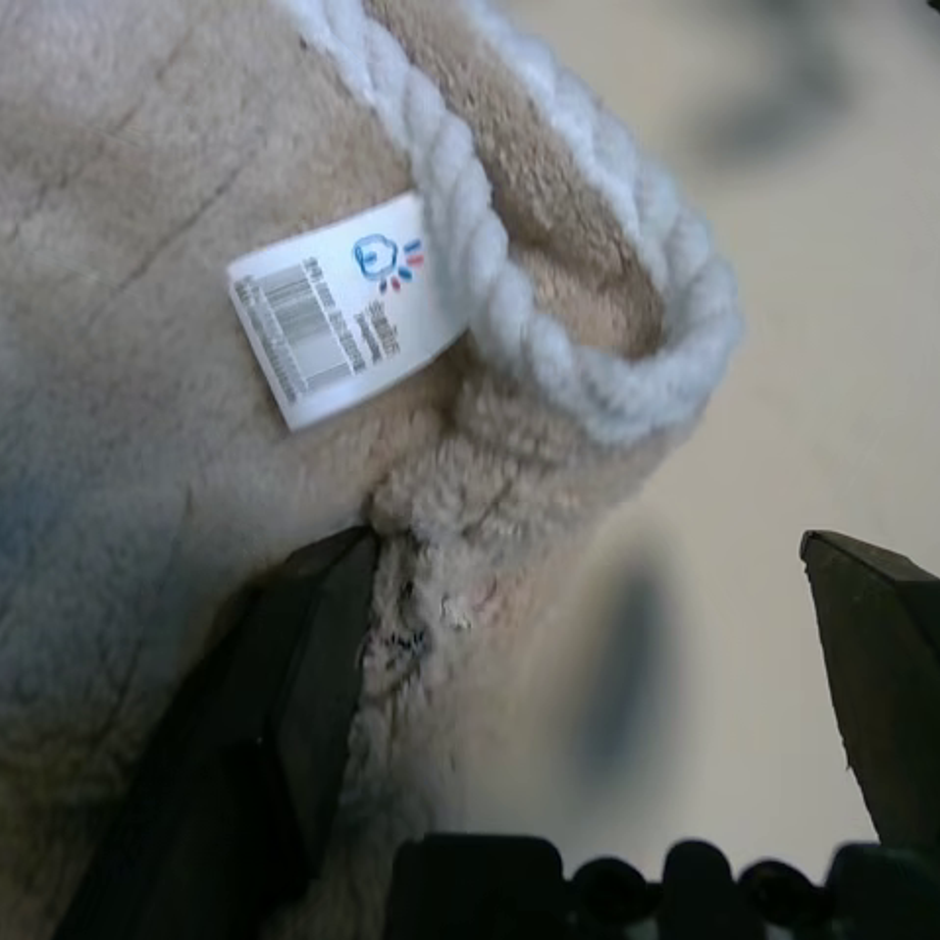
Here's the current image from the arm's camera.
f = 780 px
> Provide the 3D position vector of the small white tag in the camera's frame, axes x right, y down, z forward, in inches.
(-1.0, -0.9, 4.4)
